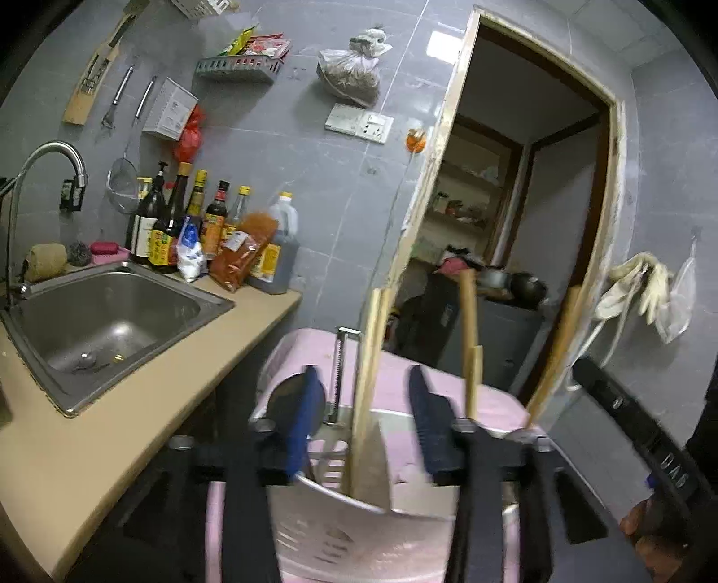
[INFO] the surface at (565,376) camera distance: 30.3 inches
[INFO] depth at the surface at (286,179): 26.7 inches
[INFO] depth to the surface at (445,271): 69.2 inches
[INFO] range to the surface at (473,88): 55.1 inches
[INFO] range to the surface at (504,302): 45.5 inches
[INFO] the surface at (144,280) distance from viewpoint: 18.8 inches
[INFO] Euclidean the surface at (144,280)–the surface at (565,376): 51.1 inches
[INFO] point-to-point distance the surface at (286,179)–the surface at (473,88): 68.0 inches
